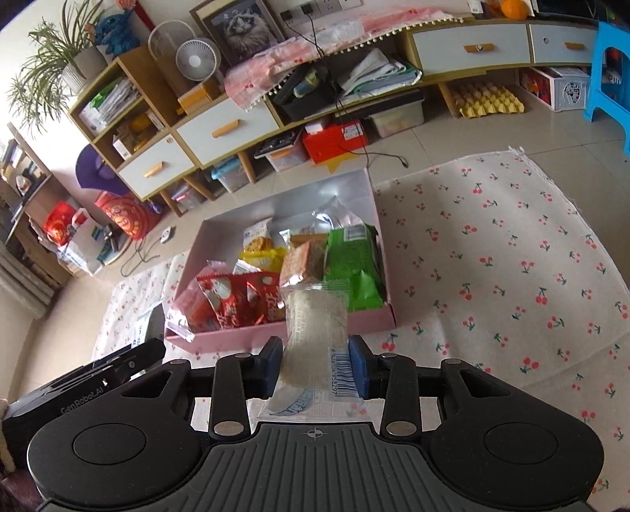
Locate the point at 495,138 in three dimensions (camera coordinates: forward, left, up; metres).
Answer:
(0.764, -0.588, 0.437)

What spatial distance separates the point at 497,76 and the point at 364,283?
4.334ft

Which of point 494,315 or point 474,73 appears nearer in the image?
point 494,315

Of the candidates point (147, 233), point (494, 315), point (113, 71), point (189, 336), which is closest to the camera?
point (494, 315)

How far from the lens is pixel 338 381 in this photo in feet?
0.387

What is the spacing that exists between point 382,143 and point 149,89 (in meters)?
0.877

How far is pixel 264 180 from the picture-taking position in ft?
3.710

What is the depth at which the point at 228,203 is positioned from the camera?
3.760 ft

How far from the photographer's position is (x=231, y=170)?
1103 millimetres

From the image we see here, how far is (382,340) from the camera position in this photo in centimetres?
24.4

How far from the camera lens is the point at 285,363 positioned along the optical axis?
0.407 ft

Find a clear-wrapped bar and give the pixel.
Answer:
(317,327)

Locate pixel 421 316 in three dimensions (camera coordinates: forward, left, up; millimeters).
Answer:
(241, -91, -39)

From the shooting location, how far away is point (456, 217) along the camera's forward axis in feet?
0.939

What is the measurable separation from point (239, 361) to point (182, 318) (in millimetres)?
218

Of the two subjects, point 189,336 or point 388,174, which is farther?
point 388,174

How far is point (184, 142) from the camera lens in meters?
0.944

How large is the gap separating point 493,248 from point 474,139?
2.538ft
